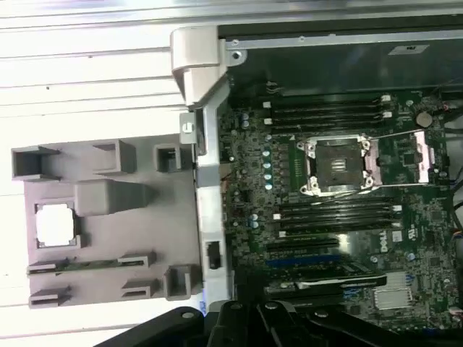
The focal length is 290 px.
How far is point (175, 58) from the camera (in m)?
0.21
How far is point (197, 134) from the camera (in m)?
0.22
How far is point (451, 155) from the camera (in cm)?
38.4
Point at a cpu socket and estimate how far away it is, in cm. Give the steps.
Position in the image: (341, 162)
Edge pixels: (306, 167), (376, 162)
Size in the image = √((376 − 306)² + (167 − 162)²) = 70 px
Real size ≈ 8.8 cm
Depth = focal length × real size / size in the image = 290 × 8.8 / 70 = 36.5 cm
